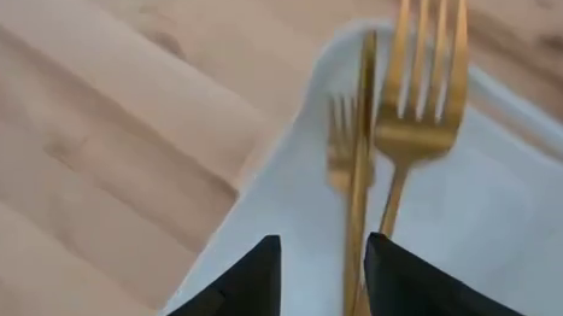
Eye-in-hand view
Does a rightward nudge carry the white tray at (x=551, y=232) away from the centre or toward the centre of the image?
away from the centre
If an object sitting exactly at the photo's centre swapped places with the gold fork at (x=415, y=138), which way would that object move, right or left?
right
